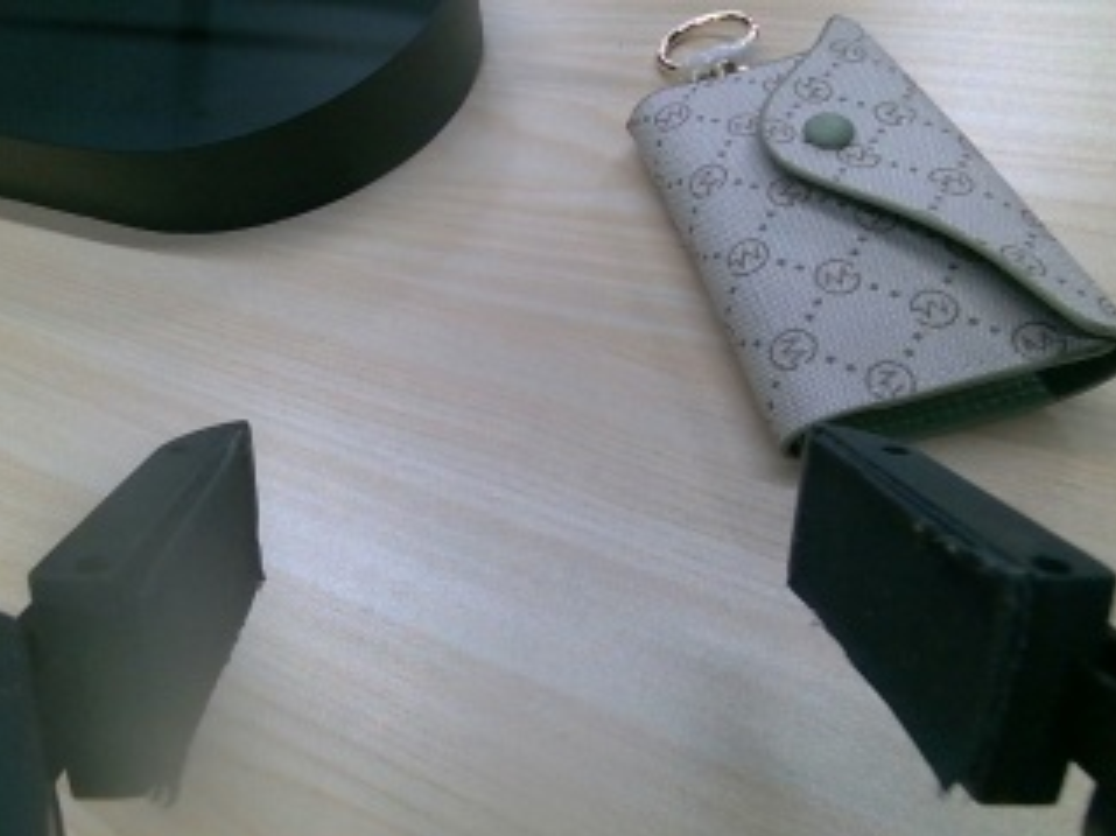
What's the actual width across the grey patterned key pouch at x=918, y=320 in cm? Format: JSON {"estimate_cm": 6.0}
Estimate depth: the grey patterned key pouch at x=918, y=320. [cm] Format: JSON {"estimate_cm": 14.3}
